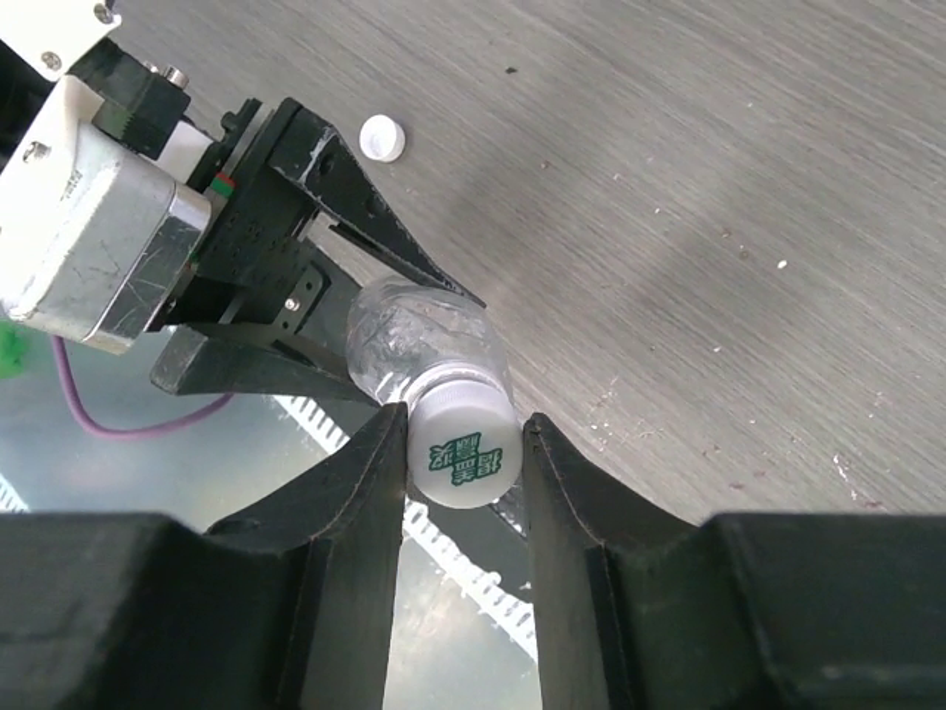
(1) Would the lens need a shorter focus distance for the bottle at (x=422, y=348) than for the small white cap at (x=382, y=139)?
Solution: yes
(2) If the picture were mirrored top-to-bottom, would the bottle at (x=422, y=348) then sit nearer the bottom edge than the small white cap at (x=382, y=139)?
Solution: no
